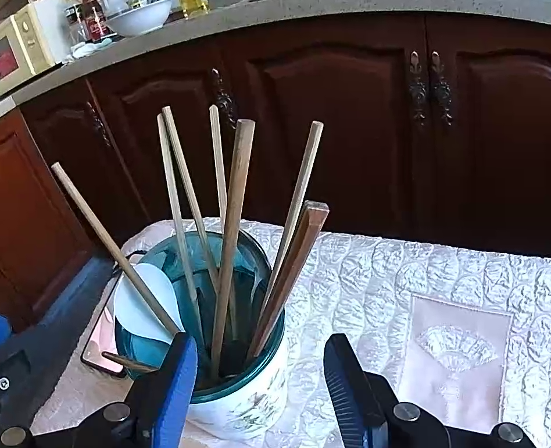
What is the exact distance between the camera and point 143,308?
0.793ft

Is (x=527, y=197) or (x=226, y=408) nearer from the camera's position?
(x=226, y=408)

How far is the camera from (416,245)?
335 mm

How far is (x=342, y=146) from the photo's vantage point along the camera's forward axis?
724 millimetres

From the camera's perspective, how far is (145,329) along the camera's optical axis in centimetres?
24.2

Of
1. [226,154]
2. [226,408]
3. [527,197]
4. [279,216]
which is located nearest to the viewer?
[226,408]

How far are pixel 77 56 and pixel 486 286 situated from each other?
1.11 meters

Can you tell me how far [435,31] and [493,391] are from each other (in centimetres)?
55.2

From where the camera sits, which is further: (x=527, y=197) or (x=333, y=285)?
(x=527, y=197)

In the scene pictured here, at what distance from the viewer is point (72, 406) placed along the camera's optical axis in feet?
1.01

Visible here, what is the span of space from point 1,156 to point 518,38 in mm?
1372

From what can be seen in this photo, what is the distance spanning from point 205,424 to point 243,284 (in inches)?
4.33

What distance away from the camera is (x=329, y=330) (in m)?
0.33

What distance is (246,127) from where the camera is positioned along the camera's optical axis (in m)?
0.16

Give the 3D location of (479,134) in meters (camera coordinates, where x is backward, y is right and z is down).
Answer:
(-0.596, 0.391, -0.179)

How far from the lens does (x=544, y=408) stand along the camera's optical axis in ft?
0.70

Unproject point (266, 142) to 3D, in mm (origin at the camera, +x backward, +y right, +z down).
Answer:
(-778, -19, -180)

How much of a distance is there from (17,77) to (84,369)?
4.258 feet

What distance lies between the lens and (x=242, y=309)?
0.26m

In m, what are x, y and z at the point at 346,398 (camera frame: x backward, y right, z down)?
(-0.092, 0.021, 0.049)

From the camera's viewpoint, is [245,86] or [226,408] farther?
[245,86]

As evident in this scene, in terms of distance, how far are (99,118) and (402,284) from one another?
0.89 m

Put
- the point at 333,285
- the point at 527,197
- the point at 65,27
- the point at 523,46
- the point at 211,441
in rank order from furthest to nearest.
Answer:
the point at 65,27 > the point at 527,197 > the point at 523,46 > the point at 333,285 > the point at 211,441
